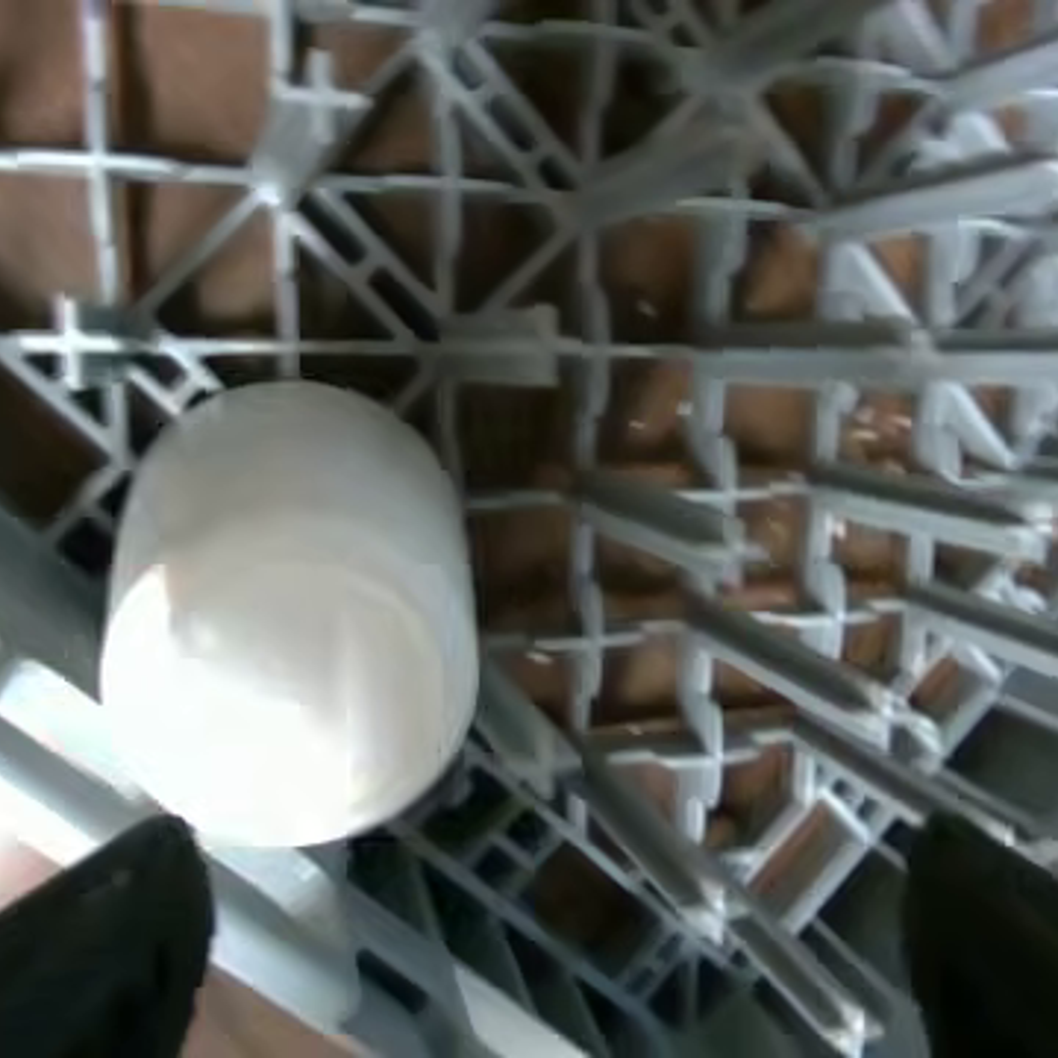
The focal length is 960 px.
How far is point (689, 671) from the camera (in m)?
0.279
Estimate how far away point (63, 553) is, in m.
0.211
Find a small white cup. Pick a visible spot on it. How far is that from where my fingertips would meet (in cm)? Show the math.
Where the fingertips would meet: at (532, 868), depth ≈ 9.5 cm
Small white cup: at (292, 609), depth ≈ 14.6 cm
Forward = object depth - fingertip depth = 14.6 - 9.5 = 5.1 cm
Right of the fingertips ≈ -3.7 cm
Down from the fingertips ≈ -2.2 cm
Distance = sqrt(forward^2 + right^2 + down^2) = sqrt(5.1^2 + (-3.7)^2 + (-2.2)^2) = 6.7 cm
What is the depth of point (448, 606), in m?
0.158
